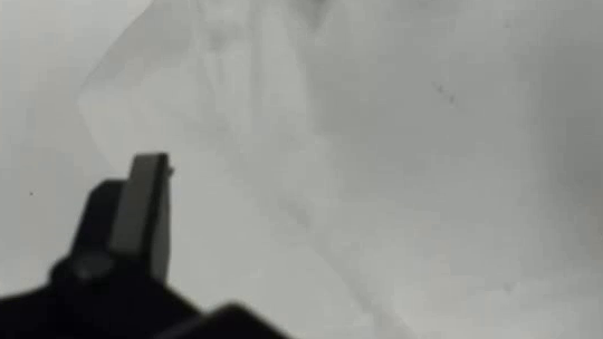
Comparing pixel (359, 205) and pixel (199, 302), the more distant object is pixel (199, 302).
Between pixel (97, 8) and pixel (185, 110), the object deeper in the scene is pixel (97, 8).
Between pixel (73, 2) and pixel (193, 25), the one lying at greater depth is pixel (73, 2).
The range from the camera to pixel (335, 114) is 23.6 centimetres.
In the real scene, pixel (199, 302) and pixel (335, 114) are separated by 10.5 centimetres, point to point.
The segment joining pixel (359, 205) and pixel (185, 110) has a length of 6.8 centimetres.
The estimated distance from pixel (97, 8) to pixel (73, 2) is 1.2 centimetres.
